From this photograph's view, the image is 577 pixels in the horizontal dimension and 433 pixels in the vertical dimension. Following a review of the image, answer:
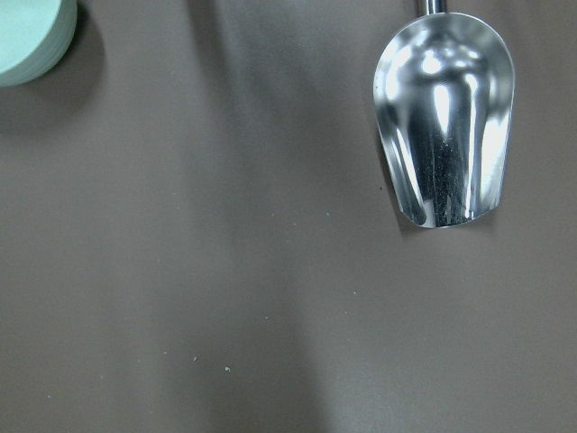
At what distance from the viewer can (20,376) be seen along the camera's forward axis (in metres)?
0.336

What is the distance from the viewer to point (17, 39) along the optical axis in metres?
0.355

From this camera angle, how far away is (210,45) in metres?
0.345

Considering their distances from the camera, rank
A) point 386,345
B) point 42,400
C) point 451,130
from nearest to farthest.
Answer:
point 451,130, point 386,345, point 42,400

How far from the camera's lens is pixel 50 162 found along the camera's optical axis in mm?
349

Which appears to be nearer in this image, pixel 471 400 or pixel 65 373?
pixel 471 400

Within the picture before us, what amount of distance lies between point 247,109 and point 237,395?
8.83 inches

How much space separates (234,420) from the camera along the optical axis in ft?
1.041

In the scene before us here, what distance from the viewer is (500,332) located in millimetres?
305

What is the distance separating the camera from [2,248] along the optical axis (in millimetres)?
347

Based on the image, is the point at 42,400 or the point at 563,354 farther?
the point at 42,400

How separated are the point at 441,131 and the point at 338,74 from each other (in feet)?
0.312

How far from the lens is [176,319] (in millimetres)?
328

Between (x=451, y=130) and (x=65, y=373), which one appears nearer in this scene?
(x=451, y=130)

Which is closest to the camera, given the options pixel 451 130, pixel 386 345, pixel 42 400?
pixel 451 130

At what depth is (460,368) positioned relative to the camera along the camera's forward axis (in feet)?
1.002

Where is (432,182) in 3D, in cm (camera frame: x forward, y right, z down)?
(29.9, 10.2, -2.3)

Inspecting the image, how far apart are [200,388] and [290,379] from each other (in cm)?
7.0

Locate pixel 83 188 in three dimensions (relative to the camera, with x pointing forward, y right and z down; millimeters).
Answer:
(344, -170, -22)

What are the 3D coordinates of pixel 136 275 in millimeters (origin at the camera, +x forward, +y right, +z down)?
(334, -123, 48)

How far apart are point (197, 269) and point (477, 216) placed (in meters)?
0.213

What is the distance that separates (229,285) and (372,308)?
112 mm

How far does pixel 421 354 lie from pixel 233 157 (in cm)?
20.8
